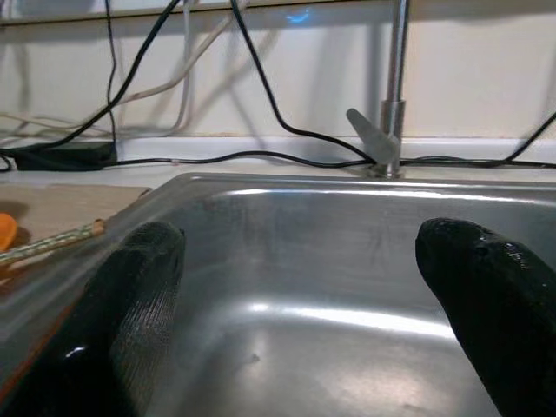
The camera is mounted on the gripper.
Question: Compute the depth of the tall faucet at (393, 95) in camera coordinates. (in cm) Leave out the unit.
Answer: 38.1

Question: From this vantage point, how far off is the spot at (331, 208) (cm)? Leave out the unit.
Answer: 39.5

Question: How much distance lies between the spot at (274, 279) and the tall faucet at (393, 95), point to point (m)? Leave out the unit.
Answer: 0.257

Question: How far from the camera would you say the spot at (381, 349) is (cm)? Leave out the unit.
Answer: 38.9

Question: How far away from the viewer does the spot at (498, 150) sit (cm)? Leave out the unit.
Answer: 42.4

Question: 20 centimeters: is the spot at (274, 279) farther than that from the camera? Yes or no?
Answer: yes

